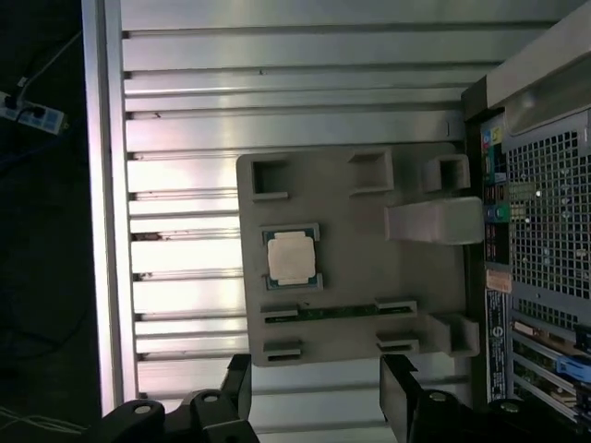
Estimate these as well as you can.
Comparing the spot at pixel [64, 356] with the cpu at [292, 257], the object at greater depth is the spot at pixel [64, 356].
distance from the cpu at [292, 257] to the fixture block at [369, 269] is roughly 79 millimetres
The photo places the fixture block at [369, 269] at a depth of 359 millimetres.
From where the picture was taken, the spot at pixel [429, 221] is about 236 millimetres away.
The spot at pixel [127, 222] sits 359 millimetres from the camera.
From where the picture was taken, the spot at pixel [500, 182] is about 323 millimetres away.
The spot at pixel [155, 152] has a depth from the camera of 359 millimetres.
